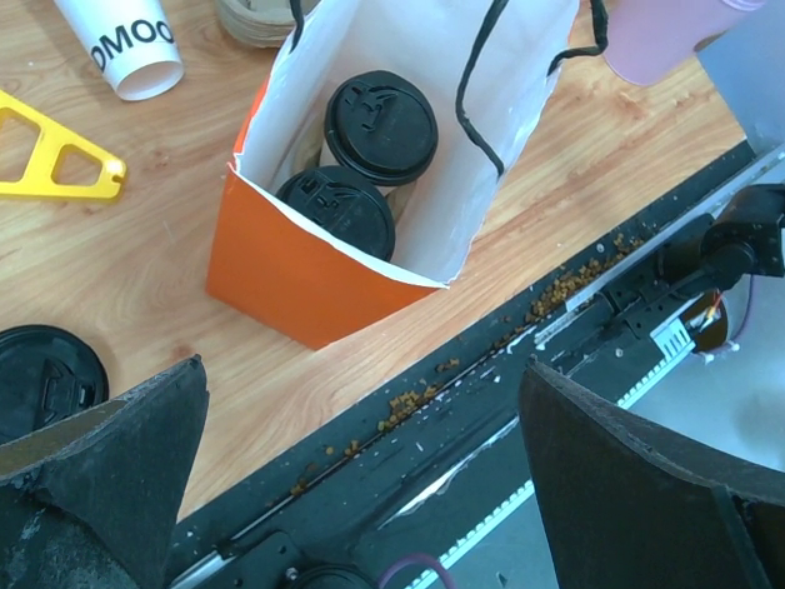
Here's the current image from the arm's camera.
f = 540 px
**Tell me if the loose black lid at pixel column 28, row 385 is further right than the fingers. Return JSON.**
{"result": false}

**Is the gripper going to be short of the yellow triangle at pixel column 28, row 156 even after moving 600 mm in the direction it points? Return JSON.**
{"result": false}

**Which way to the yellow triangle at pixel column 28, row 156 from the tool tip, left or right? Return JSON.**
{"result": "left"}

**After a 200 mm push forward along its pointing axis, is the end effector still shy of the takeout coffee at pixel column 383, row 125? Return JSON.**
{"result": true}

